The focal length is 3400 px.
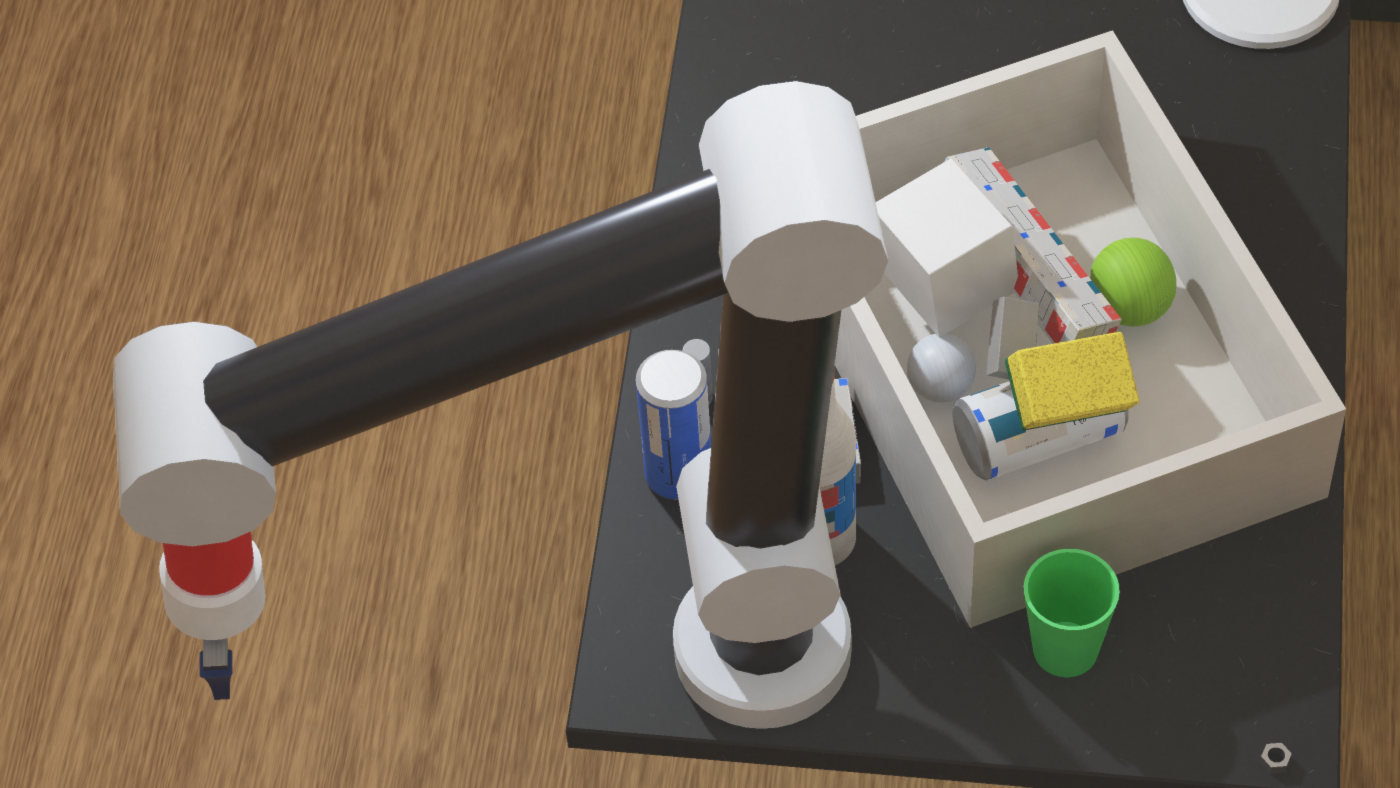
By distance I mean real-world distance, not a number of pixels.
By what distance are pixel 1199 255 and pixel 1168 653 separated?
332mm

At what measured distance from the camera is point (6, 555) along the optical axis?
3606 millimetres

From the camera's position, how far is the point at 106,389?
12.216ft

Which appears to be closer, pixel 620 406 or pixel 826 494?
pixel 826 494

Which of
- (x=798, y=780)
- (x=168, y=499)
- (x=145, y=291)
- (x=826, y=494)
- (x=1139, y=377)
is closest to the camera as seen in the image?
(x=168, y=499)

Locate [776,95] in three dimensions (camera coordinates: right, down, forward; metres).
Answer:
(0.047, -0.184, 2.088)

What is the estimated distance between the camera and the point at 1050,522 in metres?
2.47

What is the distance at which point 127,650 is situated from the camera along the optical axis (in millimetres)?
3533

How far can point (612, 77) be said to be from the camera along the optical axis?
3949 mm

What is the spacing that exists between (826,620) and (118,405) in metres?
0.58

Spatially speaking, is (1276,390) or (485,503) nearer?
(1276,390)

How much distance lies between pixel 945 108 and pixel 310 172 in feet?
4.42

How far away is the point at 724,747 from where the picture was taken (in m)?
2.51

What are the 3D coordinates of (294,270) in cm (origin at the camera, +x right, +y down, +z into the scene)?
(-45.5, -13.8, 380.7)

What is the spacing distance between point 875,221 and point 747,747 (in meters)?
0.58

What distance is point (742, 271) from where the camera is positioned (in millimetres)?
2063

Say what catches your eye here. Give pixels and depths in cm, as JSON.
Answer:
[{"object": "sponge", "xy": [1072, 380], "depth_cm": 255.4}, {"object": "box", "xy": [947, 247], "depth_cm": 258.4}]

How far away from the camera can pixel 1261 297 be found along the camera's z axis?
257.0 cm
